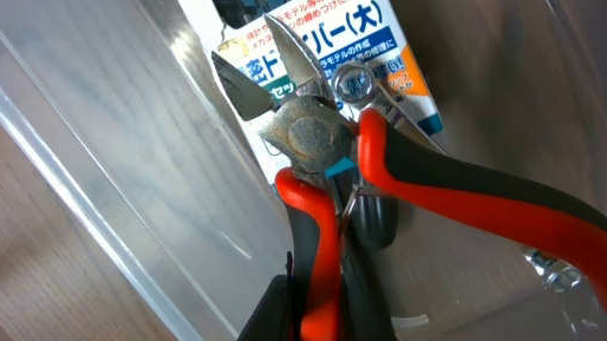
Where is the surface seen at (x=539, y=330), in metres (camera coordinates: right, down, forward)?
(0.134, 0.092, 0.215)

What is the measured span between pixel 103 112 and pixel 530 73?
0.222m

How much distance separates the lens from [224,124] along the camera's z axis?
0.206 m

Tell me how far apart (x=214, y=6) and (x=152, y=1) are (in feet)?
0.214

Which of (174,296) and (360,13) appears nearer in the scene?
(360,13)

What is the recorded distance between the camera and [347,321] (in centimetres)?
7.1

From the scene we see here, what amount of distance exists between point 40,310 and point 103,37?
0.633 feet

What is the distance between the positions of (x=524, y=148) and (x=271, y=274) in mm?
154

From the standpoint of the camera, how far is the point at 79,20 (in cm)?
20.1

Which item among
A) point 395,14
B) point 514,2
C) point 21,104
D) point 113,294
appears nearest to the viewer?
point 395,14

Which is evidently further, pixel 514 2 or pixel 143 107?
pixel 143 107

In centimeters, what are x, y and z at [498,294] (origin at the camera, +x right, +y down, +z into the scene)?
(10.9, 6.9, 21.2)

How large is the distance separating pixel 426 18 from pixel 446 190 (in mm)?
123

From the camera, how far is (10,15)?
0.206 meters

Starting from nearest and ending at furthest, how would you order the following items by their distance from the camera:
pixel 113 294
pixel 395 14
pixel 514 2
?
1. pixel 395 14
2. pixel 514 2
3. pixel 113 294

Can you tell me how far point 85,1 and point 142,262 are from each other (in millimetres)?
151

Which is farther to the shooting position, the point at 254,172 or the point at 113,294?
the point at 113,294

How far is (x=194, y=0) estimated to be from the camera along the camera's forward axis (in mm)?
148

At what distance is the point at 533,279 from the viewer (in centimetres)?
20.6

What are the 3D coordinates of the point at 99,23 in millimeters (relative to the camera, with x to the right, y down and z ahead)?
(-106, -77, 200)

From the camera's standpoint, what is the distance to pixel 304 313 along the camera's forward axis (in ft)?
0.256

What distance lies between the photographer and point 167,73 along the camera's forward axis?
20.3 cm

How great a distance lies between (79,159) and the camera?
0.741 ft
